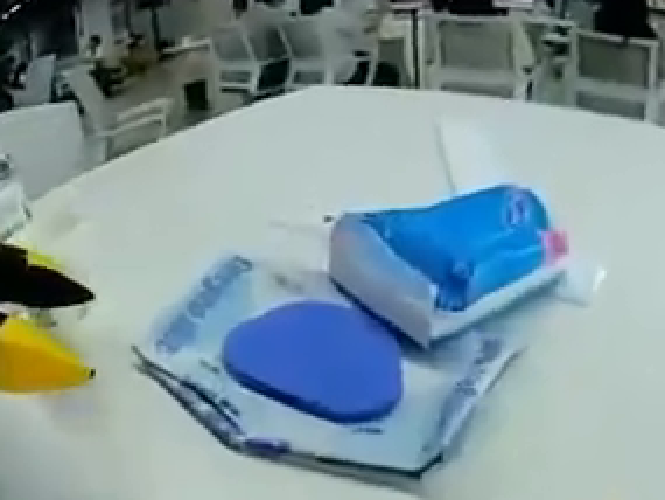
Question: How far is the surface at (x=491, y=26) from me, looking through this camera? [centimetres] Round it. Digits only.
Answer: 236

Question: Which one's nearer, the surface at (x=54, y=445) or the surface at (x=628, y=230)?
Answer: surface at (x=54, y=445)

Question: Which sits closer to the camera, the surface at (x=355, y=382) or the surface at (x=451, y=412), in this frame?
Answer: surface at (x=451, y=412)

Question: For this image, is the surface at (x=134, y=197) less than 42 cm away from the camera?
Answer: no

